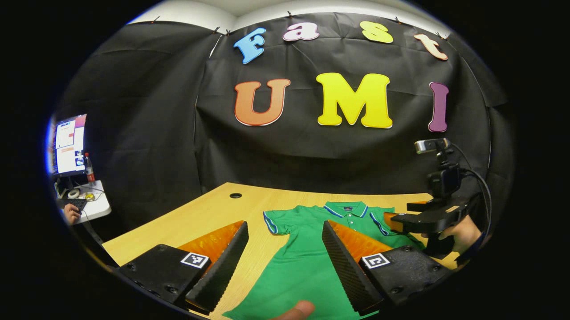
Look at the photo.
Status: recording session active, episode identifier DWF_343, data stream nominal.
Q: What depth does the camera see the spot at (312, 226) at (mm)? Roughly is fine. Don't use digits.
A: Three hundred forty-three millimetres.
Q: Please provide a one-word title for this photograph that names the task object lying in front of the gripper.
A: Shirt
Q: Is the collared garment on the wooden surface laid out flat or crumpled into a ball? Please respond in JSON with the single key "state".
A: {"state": "laid out flat"}
Q: Any idea how far the green shirt near (307, 262) is from the table near (200, 218) (mm)? Roughly is fine. Don't use digits.
A: Three hundred thirty-two millimetres.
Q: what is distance between the spot at (318, 169) and the spot at (231, 133)
In mm, please. Roughly is fine. Don't use digits.
A: Four hundred sixty-eight millimetres.
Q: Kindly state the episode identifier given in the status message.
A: The identifier is DWF_343.
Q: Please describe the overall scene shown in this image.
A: A fisheye view shows a gripper with black and orange jaws positioned over a green polo shirt on a light wooden table. Behind the table hangs a black backdrop decorated with colorful letters reading "Fast UMI". Another black device is visible on the right, and a small white table stands at the far left.
